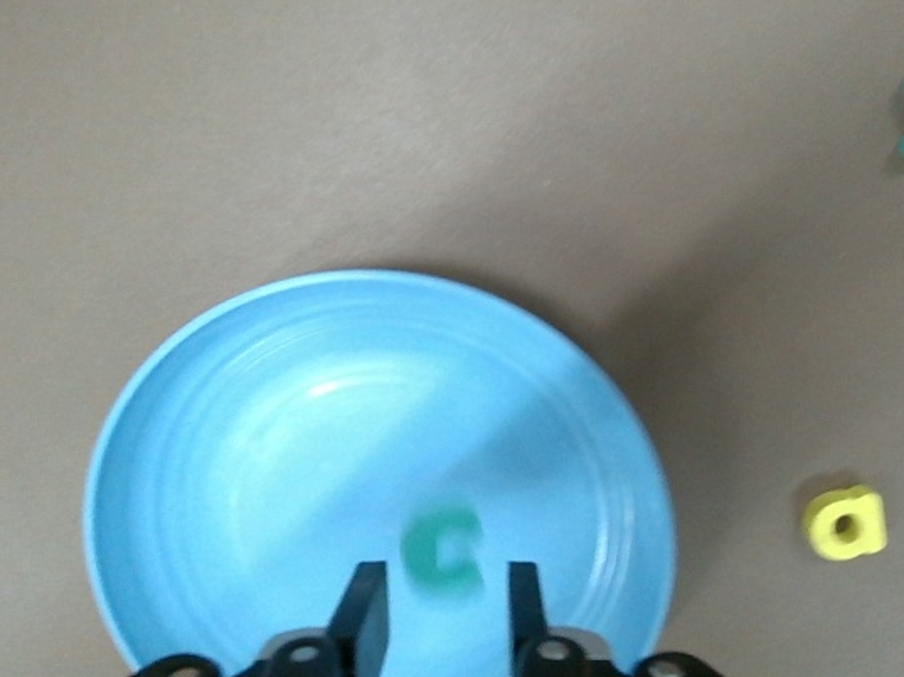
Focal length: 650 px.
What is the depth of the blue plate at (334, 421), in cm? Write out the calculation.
True span ≈ 19.3 cm
Edges: (112, 411), (667, 603)
Span in the image = sqrt((667 - 112)^2 + (603 - 411)^2) = 587 px
Distance from the camera = focal length * true span / span in the image = 650 * 19.3 / 587 = 21.4 cm
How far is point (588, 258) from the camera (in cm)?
21.6
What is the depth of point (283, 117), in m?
0.207
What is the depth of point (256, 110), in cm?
20.7
